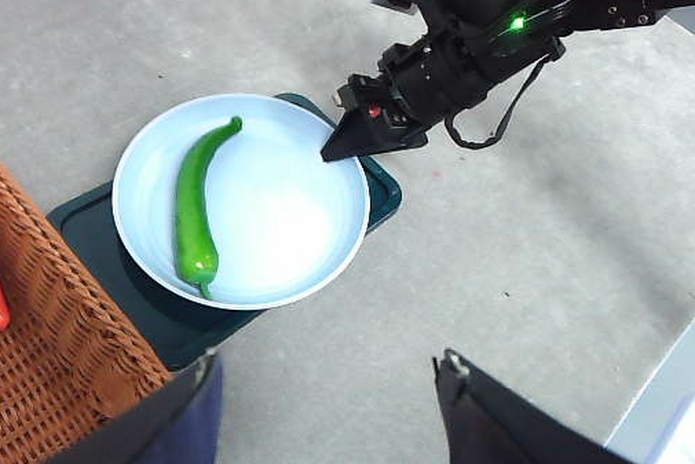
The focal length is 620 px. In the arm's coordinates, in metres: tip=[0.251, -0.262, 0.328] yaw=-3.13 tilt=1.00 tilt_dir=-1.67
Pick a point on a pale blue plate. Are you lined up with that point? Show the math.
Pale blue plate: pixel (296, 247)
Where the gripper would land, going straight down: below the picture
Error right in the picture ~ 0.021 m
Error up in the picture ~ 0.252 m
Picture right, in the arm's axes = (cos(yaw), sin(yaw)) = (cos(-3.13), sin(-3.13)) = (-1.000, -0.012)
Picture up, in the arm's axes = (-sin(yaw), cos(yaw)) = (0.012, -1.000)
Move = error right * picture right + error up * picture up = 0.021 * (-1.000, -0.012) + 0.252 * (0.012, -1.000) = (-0.018, -0.252) m
New position = tip + move = (0.251, -0.262) + (-0.018, -0.252) = (0.233, -0.514) m
Length of the move = sqrt((-0.018)**2 + (-0.252)**2) = 0.253 m
Lined up (within 0.02 m)? 0.253 >= 0.02, so no
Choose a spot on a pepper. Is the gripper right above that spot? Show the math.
Pepper: pixel (194, 209)
Where the gripper would land, going straight down: below the picture
Error right in the picture ~ -0.061 m
Error up in the picture ~ 0.254 m
Picture right, in the arm's axes = (cos(yaw), sin(yaw)) = (cos(-3.13), sin(-3.13)) = (-1.000, -0.012)
Picture up, in the arm's axes = (-sin(yaw), cos(yaw)) = (0.012, -1.000)
Move = error right * picture right + error up * picture up = -0.061 * (-1.000, -0.012) + 0.254 * (0.012, -1.000) = (0.064, -0.253) m
New position = tip + move = (0.251, -0.262) + (0.064, -0.253) = (0.315, -0.515) m
Length of the move = sqrt(0.064**2 + (-0.253)**2) = 0.261 m
Lined up (within 0.02 m)? 0.261 >= 0.02, so no
